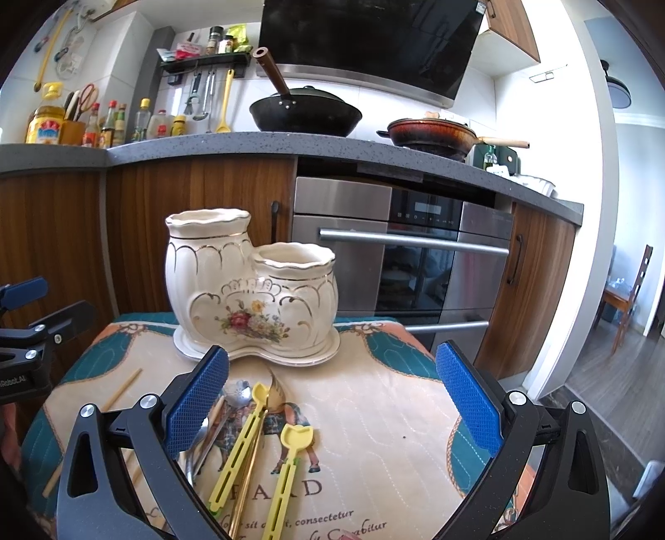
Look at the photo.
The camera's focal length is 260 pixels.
<question>What's the range from the camera to the patterned cloth near column 387, row 416?</question>
<answer>about 194 millimetres</answer>
<question>Pixel column 494, row 185 further away than the red pan near column 432, row 132?</question>
<answer>no</answer>
<question>Let me check the distance from the red pan near column 432, row 132 to the steel oven near column 399, row 257.</question>
<answer>about 433 millimetres</answer>
<question>Give me the range from the camera to the cream two-cup ceramic utensil holder near column 249, row 286.</question>
<answer>about 212 millimetres</answer>
<question>Not the pixel distance, the real one: how far is pixel column 135, row 171 from the cream two-cup ceramic utensil holder near column 249, row 286?</question>
<answer>about 462 millimetres</answer>
<question>distance camera the steel oven near column 399, row 257</question>
<answer>about 553 millimetres</answer>
